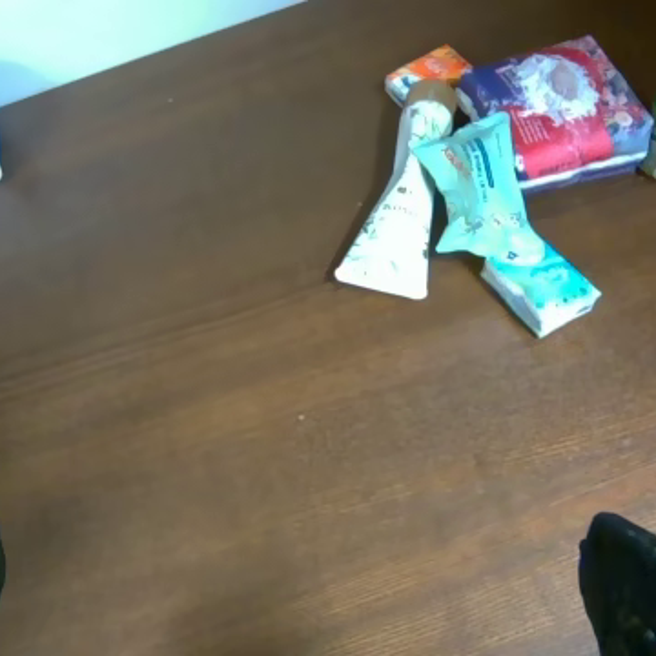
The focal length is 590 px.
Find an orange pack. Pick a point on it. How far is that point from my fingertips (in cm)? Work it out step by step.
Where the fingertips would meet: at (286, 543), depth ≈ 9.5 cm
Orange pack: at (441, 64), depth ≈ 59.6 cm
Ahead = object depth - fingertip depth = 59.6 - 9.5 = 50.1 cm
Right of the fingertips ≈ 15.6 cm
Down from the fingertips ≈ -30.0 cm
Straight-line distance = sqrt(ahead^2 + right^2 + down^2) = sqrt(50.1^2 + 15.6^2 + (-30.0)^2) = 60.4 cm
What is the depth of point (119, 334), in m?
0.534
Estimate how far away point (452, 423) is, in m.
0.440
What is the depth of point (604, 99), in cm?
49.4
